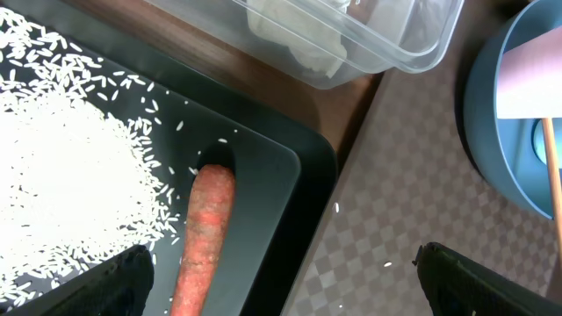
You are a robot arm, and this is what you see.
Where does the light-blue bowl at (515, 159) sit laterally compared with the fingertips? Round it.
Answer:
Right: 24cm.
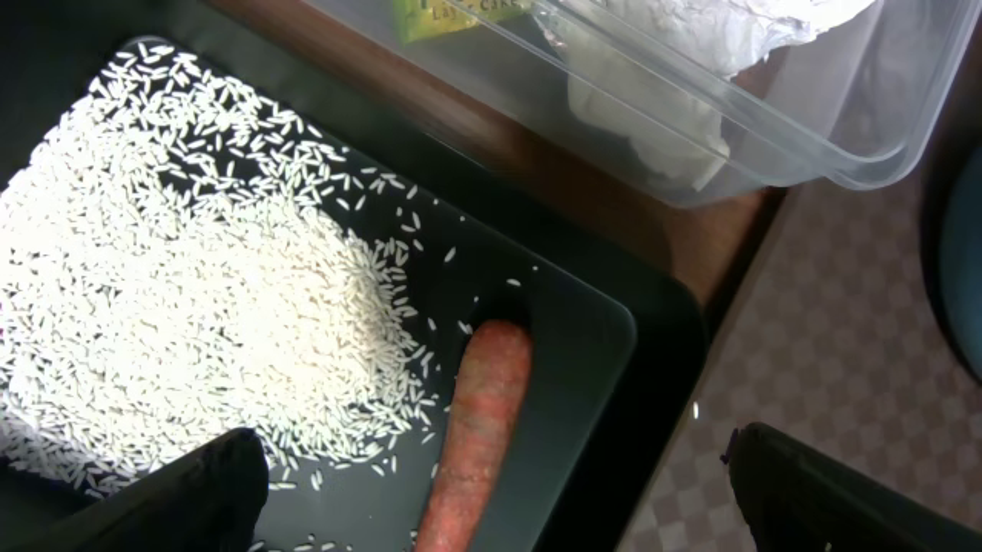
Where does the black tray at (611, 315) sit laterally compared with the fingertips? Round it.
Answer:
Right: 5cm.
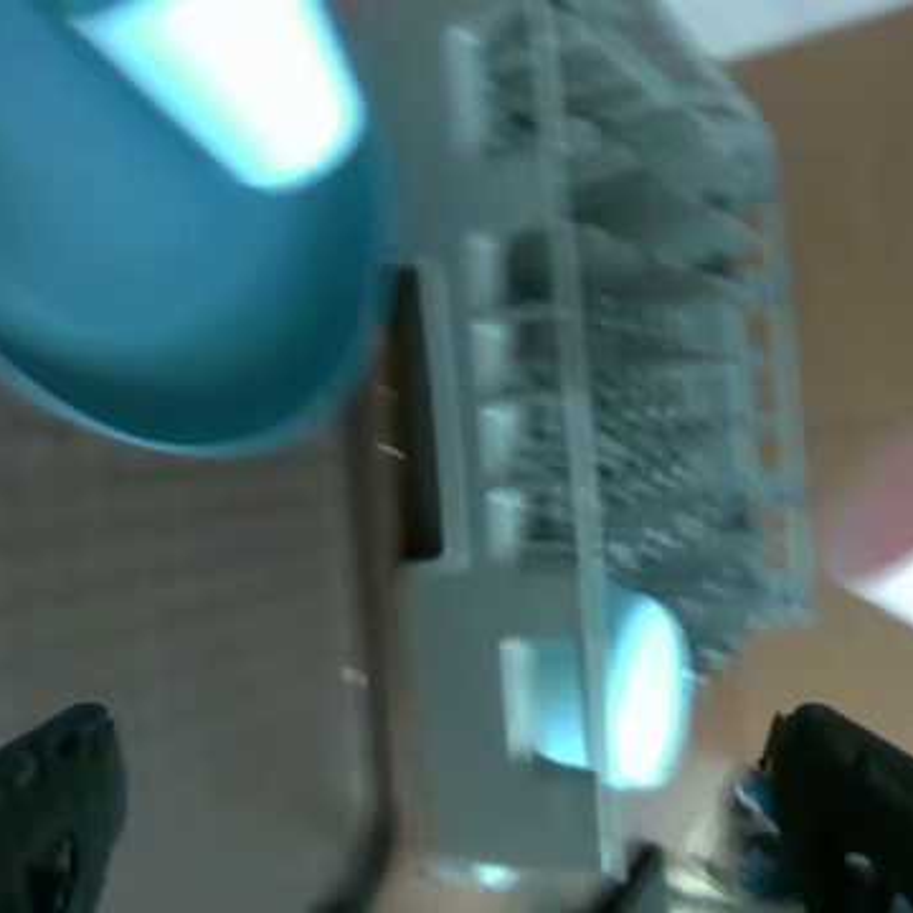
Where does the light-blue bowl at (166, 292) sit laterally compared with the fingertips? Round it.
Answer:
Left: 10cm.
